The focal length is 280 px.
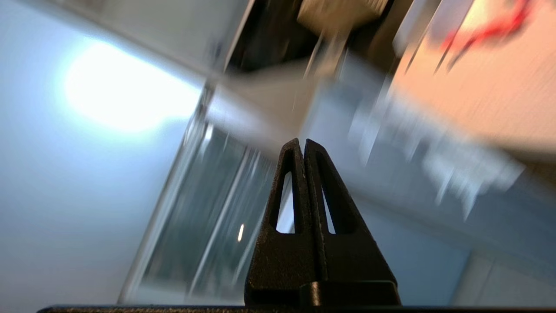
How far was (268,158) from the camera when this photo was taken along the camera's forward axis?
0.860 m
